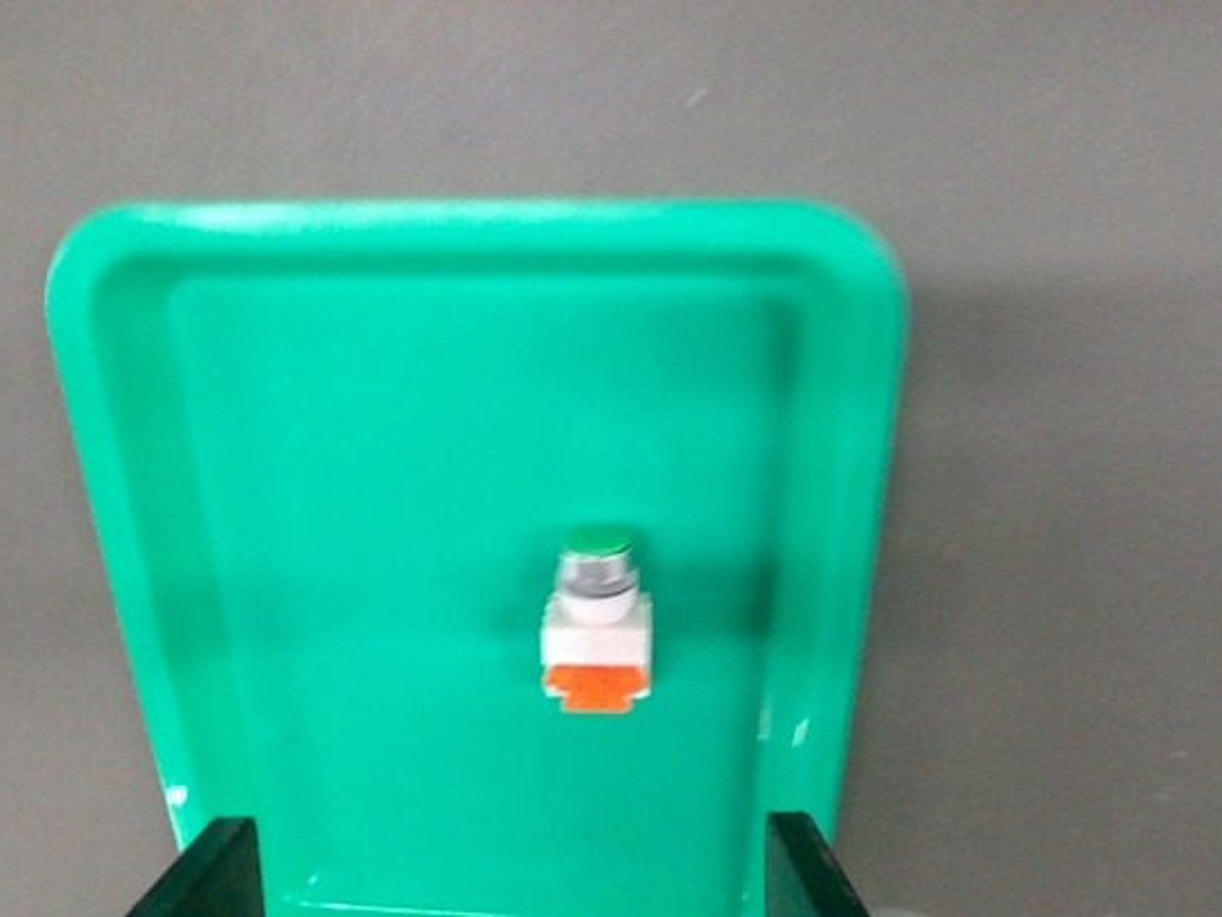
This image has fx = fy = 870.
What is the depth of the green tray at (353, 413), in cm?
30.7
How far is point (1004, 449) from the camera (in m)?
0.29
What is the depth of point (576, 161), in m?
0.27
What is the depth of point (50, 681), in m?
0.36
